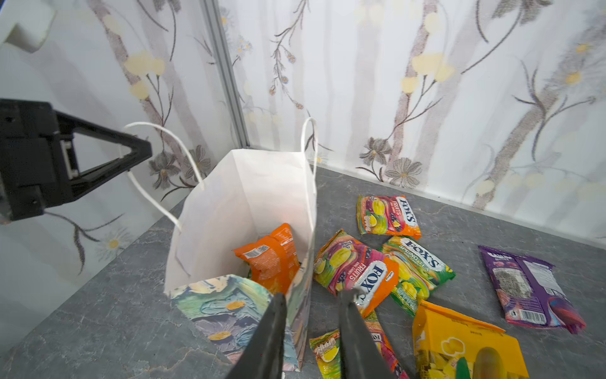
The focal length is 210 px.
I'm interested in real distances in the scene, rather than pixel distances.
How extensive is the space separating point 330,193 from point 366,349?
58.1 cm

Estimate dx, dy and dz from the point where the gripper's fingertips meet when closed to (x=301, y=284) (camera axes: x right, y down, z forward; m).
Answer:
(-0.007, 0.042, 0.115)

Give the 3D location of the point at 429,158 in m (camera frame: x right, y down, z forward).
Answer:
(0.340, -0.067, 0.598)

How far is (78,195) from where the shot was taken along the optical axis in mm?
151

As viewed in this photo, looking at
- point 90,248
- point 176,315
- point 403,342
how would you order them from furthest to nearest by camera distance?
point 90,248 > point 176,315 > point 403,342

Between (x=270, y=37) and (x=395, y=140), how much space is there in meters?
0.439

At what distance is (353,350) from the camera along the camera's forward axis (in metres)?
0.067

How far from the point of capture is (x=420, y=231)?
54.2cm

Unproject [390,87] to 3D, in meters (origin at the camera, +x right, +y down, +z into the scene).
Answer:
(0.209, -0.225, 0.538)

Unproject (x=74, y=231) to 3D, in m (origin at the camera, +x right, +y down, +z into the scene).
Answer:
(-0.486, 0.093, 0.444)

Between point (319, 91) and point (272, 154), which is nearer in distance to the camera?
point (272, 154)

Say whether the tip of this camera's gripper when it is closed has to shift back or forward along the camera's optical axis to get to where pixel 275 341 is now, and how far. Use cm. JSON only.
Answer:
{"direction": "back", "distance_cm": 1.9}

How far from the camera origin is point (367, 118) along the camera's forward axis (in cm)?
60.8

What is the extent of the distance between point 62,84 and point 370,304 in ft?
2.208

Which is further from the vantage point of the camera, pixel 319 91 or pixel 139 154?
pixel 319 91

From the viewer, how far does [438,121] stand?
53.8 centimetres

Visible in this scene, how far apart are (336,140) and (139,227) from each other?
589 millimetres

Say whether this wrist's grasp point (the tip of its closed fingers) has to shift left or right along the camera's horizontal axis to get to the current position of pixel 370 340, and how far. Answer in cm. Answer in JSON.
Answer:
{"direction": "right", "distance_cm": 2.0}

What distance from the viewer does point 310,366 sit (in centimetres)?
36.1

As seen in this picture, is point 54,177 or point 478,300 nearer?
point 54,177

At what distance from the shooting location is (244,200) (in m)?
0.365

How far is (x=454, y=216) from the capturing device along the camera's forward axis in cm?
57.3

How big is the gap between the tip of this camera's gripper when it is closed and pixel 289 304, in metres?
0.108

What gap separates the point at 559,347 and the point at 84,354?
83.2 cm

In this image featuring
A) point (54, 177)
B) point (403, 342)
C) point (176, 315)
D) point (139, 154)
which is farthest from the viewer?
point (176, 315)

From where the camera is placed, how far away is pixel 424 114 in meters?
0.542

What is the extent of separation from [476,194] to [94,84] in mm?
941
